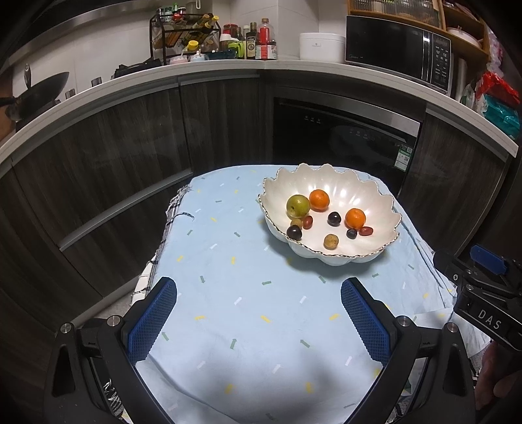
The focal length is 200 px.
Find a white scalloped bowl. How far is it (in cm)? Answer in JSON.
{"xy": [346, 192], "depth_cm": 43.8}
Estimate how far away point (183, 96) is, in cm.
52.1
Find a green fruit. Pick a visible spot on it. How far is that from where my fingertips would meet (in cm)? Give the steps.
Where the fingertips would meet: at (257, 273), depth ≈ 13.1 cm
Green fruit: at (298, 205), depth ≈ 37.9 cm
Ahead = object depth − fingertip depth = 37.9 − 13.1 = 24.8 cm
Right of the fingertips ≈ 7.8 cm
Down from the fingertips ≈ -6.6 cm
Straight-line distance = √(ahead² + right² + down²) = √(24.8² + 7.8² + (-6.6)²) = 26.8 cm
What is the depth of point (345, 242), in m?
0.35
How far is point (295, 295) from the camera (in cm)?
28.4
